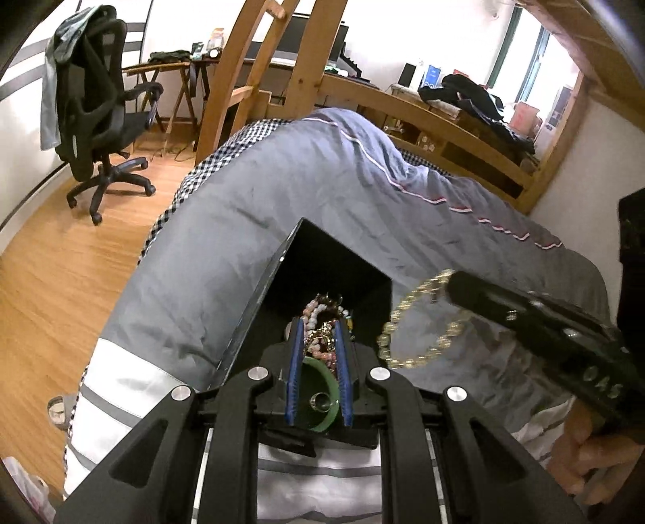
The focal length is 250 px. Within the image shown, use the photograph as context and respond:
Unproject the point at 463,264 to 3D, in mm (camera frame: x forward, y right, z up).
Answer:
(399, 260, 8)

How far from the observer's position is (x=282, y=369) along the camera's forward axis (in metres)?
0.084

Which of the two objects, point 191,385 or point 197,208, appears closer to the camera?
point 191,385

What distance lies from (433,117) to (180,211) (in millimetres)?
826

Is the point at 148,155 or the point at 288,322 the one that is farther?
the point at 148,155

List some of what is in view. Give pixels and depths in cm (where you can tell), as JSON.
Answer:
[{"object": "open black rectangular jewelry box", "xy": [322, 265], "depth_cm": 25.9}, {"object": "pink beaded bracelets", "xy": [318, 312]}, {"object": "grey quilted bedspread", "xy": [281, 189], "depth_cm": 31.7}, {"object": "green jade bangle", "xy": [327, 421]}]

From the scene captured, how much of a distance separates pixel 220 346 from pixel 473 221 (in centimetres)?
58.1

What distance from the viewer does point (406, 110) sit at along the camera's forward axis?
66.8cm

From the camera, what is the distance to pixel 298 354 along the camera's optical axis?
93 mm

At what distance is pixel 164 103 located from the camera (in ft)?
4.820

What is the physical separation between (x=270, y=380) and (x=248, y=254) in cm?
18.9

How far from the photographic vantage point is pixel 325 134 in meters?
0.420

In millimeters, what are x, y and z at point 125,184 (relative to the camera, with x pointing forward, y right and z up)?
(1100, -1185, 513)

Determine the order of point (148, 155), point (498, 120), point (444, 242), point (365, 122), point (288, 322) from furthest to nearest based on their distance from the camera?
point (148, 155)
point (498, 120)
point (365, 122)
point (444, 242)
point (288, 322)

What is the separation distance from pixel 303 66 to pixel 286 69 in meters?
0.864

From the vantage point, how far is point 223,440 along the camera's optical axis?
0.162 ft

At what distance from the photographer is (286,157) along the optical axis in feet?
1.133

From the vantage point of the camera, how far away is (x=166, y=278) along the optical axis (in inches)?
7.30
